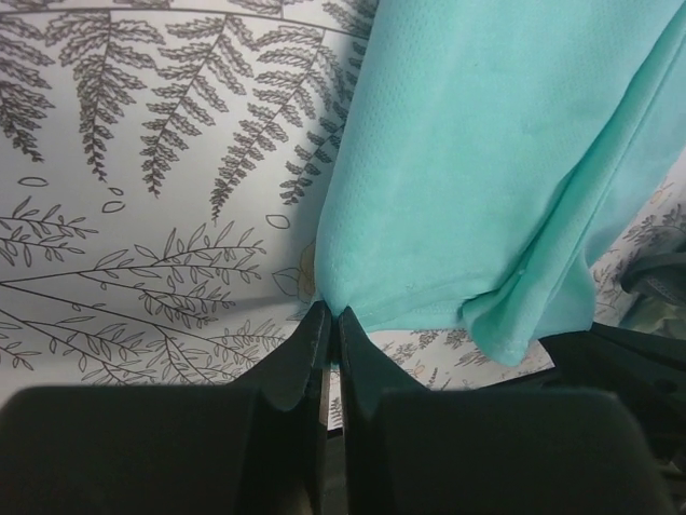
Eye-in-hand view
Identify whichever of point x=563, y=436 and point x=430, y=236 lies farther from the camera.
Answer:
Point x=430, y=236
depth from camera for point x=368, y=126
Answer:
0.116 m
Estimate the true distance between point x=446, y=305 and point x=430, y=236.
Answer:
0.051 m
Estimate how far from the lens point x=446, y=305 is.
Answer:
0.202 m
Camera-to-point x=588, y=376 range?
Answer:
0.247 m
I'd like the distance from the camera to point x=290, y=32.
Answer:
0.099 m
